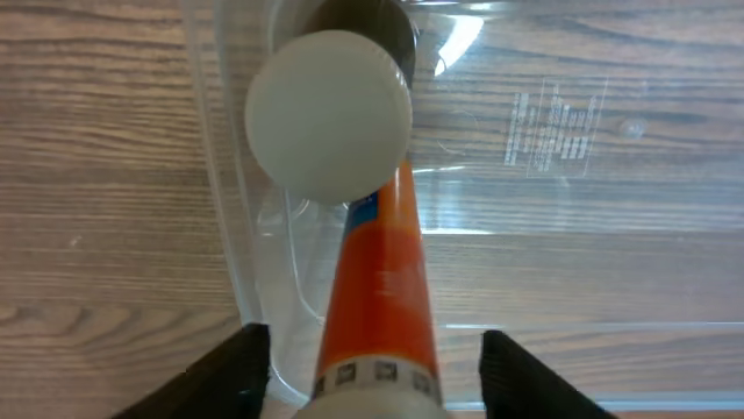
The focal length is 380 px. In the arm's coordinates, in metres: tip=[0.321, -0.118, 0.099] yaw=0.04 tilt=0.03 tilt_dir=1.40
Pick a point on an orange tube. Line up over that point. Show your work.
Orange tube: at (381, 279)
Spot straight below the gripper: (370, 188)
Offset right in the picture ≈ 0.003 m
Offset up in the picture ≈ 0.017 m, after correcting for the viewing angle (in raw pixels, the point is below the landing spot)
Picture right, in the arm's axes = (cos(yaw), sin(yaw)) = (cos(0.04), sin(0.04)) = (0.999, 0.040)
Picture up, in the arm's axes = (-sin(yaw), cos(yaw)) = (-0.040, 0.999)
Move = offset right × picture right + offset up × picture up = 0.003 × (0.999, 0.040) + 0.017 × (-0.040, 0.999) = (0.002, 0.017) m
New position = tip + move = (0.321, -0.118) + (0.002, 0.017) = (0.323, -0.101) m
Length of the move = √(0.002² + 0.017²) = 0.017 m
Lined up before the move (within 0.02 m)? 0.017 < 0.02, so yes
